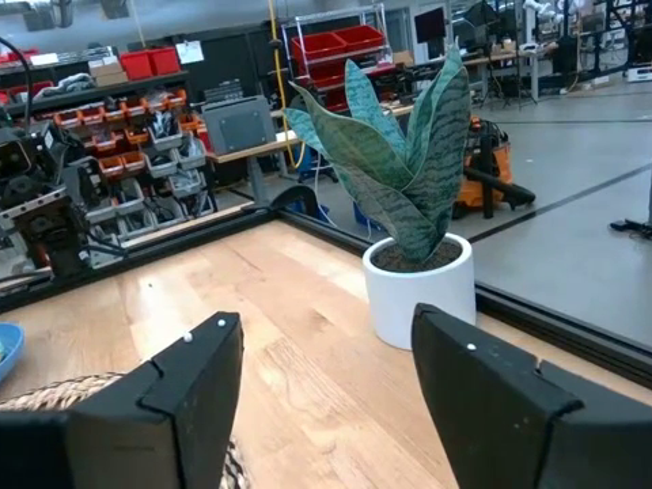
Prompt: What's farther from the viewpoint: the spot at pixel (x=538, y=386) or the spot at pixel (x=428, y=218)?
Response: The spot at pixel (x=428, y=218)

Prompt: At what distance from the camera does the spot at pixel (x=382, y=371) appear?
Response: ~36.6 cm

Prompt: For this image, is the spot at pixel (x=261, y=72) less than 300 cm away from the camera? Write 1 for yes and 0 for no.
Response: 0

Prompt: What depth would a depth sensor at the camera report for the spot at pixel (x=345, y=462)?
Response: ~28.7 cm

